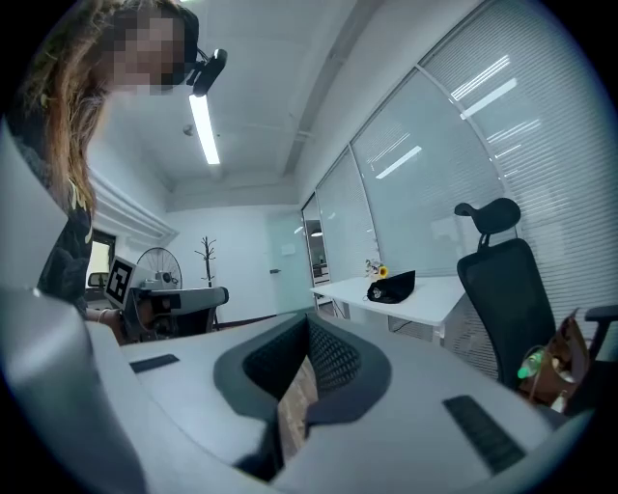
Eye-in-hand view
[request] please estimate depth for the white desk @ (436, 299)
In meters, please.
[reply] 0.49
[request] The spot at pixel (193, 243) to the white desk @ (436, 299), how far, in meters?
[reply] 3.42
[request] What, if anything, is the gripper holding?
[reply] Nothing apparent
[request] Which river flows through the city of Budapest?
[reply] The Danube flows through Budapest.
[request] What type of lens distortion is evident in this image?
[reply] Fisheye distortion
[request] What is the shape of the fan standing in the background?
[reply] The fan has a round shape.
